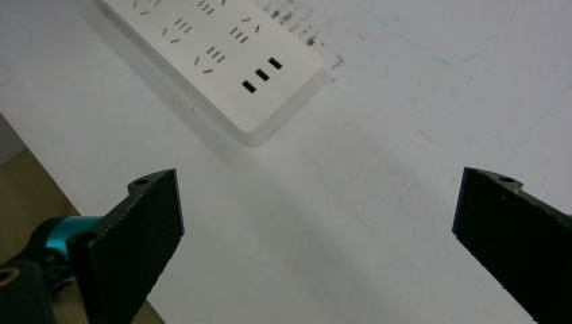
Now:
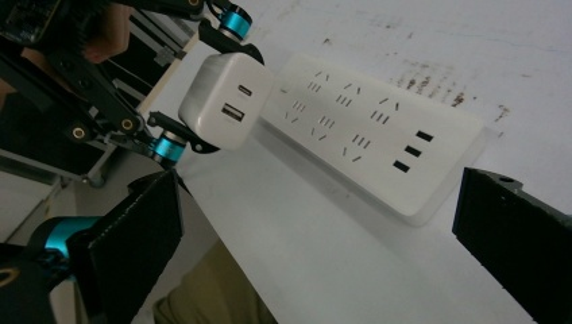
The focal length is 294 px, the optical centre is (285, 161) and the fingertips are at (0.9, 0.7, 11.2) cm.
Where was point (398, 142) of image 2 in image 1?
[251, 63]
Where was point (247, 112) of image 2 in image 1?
out of view
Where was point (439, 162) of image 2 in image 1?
[281, 90]
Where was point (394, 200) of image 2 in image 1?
[236, 117]
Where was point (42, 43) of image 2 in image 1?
out of view
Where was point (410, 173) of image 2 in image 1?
[256, 95]
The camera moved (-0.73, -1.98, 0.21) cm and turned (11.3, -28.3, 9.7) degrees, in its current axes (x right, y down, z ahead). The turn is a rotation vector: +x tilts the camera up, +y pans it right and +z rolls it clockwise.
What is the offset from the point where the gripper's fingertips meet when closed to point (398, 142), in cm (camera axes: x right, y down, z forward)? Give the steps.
In image 1: (251, 63)
Lens distortion: small
With the camera's turn undone = (251, 63) rotated by (-11.3, 28.3, -9.7) degrees = (388, 116)
Parallax in y = 116 - 142 = -26 px
Pixels from centre = 116 - 161 = -45 px
Depth = (focal length * move down - pixels from centre * move ahead) / parallax = (294 * (-1.98) - (-45) * 0.21) / (-26) = (-582.12 - (-9.45)) / (-26) = -572.67 / (-26) = 22.0 cm
Right of the camera = (x - centre x) * depth / focal length = (398 - 285) * 22.0 / 294 = 8.5 cm
Down from the camera = (y - centre y) * depth / focal length = (142 - 161) * 22.0 / 294 = -1.4 cm
Offset = (right, down, depth) - fingertips = (8.5, -1.4, 22.0) - (0.9, 0.7, 11.2) = (7.6, -2.1, 10.8) cm
If I closed now, would that point be between the fingertips? no
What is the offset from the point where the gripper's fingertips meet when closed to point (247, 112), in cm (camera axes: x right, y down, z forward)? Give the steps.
In image 1: out of view, so can't triangulate
Depth ≈ 15.0 cm
Right of the camera = (x - centre x) * depth / focal length = (247 - 285) * 15.0 / 294 = -1.9 cm
Down from the camera = (y - centre y) * depth / focal length = (112 - 161) * 15.0 / 294 = -2.5 cm
Offset = (right, down, depth) - fingertips = (-1.9, -2.5, 15.0) - (0.9, 0.7, 11.2) = (-2.8, -3.2, 3.8) cm
If I closed now, would that point be between the fingertips? no
